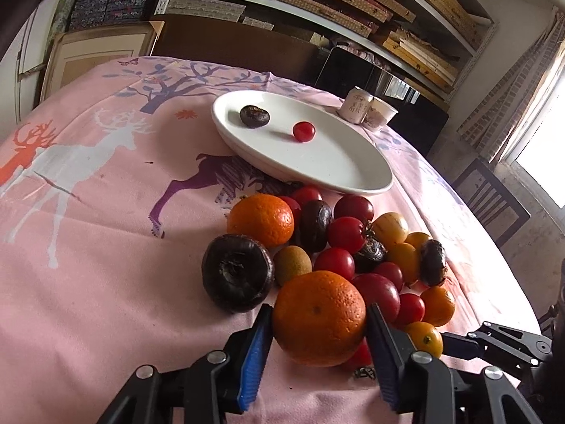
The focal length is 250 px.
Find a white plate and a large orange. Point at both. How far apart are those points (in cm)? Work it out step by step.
White plate: pixel (358, 173), depth ~ 34.0 cm
Large orange: pixel (319, 318), depth ~ 10.2 cm
Gap in the image plane ~ 14.8 cm
Depth gap = 34.0 - 10.2 = 23.8 cm
Total distance = sqrt(gap in the image plane**2 + depth gap**2) = sqrt(14.8**2 + 23.8**2) = 28.0 cm
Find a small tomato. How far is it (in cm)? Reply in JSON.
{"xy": [303, 131], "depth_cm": 31.2}
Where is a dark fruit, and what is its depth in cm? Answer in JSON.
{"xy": [254, 116], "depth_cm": 27.9}
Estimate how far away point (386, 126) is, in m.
0.693
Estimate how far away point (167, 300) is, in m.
0.124
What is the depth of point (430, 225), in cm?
34.8
